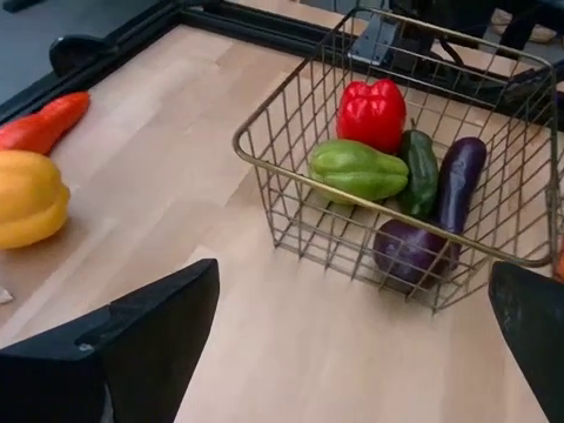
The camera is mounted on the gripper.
To open up the sideways distance to the orange pepper located at x=38, y=125, should the arm shift left or right as seen by the wrist camera?

right

After a vertical cut through the gripper's center, which piece, left or right, should I keep to get rid of the orange pepper located at x=38, y=125?

right

